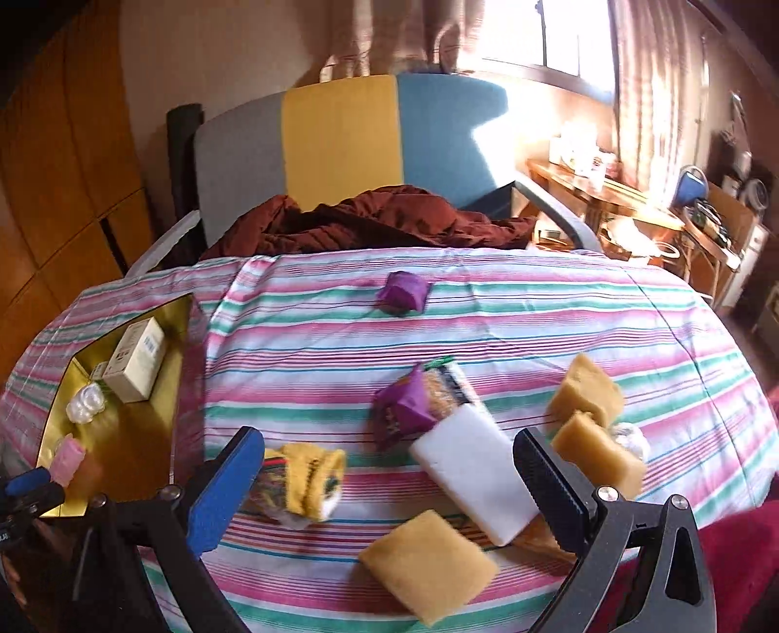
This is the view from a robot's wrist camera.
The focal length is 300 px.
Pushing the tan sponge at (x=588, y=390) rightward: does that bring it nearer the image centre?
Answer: no
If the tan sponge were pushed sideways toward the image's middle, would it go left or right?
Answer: left
